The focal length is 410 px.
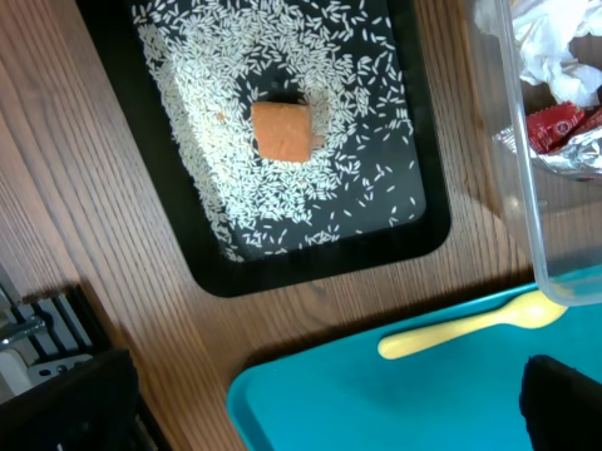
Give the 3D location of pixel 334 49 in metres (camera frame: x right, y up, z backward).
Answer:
(0.022, 0.117, -0.269)

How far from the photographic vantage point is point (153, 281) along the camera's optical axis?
1.161 feet

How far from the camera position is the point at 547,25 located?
0.698 feet

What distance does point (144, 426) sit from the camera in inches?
15.72

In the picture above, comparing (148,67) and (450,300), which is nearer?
(148,67)

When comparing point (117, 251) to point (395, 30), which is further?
point (117, 251)

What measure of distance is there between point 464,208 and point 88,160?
0.29 meters

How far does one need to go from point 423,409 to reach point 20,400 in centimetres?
36.3

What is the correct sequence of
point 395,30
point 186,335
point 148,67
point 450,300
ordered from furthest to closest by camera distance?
1. point 186,335
2. point 450,300
3. point 148,67
4. point 395,30

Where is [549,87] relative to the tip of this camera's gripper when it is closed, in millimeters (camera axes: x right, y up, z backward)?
(136, 113, -126)

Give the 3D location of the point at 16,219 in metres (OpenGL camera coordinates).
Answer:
(-0.231, 0.005, -0.348)

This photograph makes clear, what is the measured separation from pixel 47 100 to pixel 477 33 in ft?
1.00

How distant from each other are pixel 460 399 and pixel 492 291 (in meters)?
0.11

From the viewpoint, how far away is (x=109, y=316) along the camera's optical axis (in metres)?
0.37

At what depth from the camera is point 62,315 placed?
0.35 m

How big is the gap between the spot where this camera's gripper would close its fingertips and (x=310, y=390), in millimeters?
302

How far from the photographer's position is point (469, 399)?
1.169 feet

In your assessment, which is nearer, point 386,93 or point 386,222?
point 386,93

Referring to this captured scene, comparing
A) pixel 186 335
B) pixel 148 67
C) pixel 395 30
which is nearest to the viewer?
pixel 395 30

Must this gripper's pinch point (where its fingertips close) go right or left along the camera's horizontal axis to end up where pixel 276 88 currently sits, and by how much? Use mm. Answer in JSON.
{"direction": "left", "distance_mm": 22}

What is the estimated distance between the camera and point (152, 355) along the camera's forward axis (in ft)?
1.25

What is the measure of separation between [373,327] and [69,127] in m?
0.28

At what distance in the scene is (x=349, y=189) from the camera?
0.990 feet

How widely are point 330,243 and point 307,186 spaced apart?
4.9 centimetres

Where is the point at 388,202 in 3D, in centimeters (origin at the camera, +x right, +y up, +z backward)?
(6.6, 1.7, -30.2)

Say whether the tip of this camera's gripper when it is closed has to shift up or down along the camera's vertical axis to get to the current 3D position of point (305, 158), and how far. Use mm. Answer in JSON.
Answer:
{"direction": "up", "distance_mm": 79}

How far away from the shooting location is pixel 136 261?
0.35 meters
